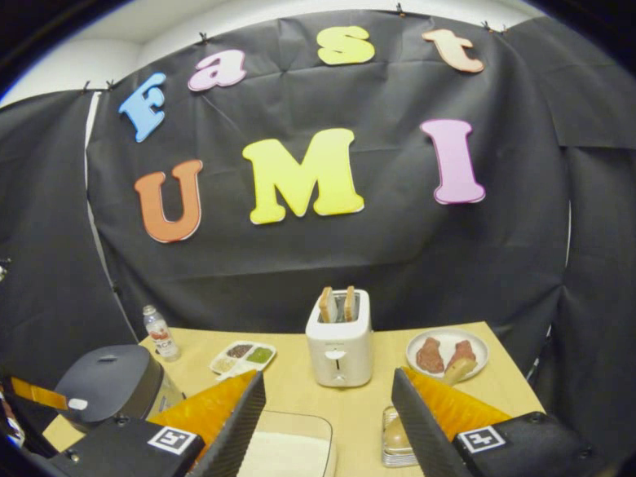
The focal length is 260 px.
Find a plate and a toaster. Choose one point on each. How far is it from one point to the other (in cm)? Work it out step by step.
Plate: pixel (450, 335), depth ~ 61.3 cm
Toaster: pixel (341, 337), depth ~ 48.0 cm
Offset in the image plane ~ 30.6 cm
Depth offset = 61.3 - 48.0 = 13.3 cm
Straight-line distance = sqrt(offset in the image plane**2 + depth offset**2) = sqrt(30.6**2 + 13.3**2) = 33.4 cm
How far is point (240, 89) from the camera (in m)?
0.68
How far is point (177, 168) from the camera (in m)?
0.77
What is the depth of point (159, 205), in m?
0.80
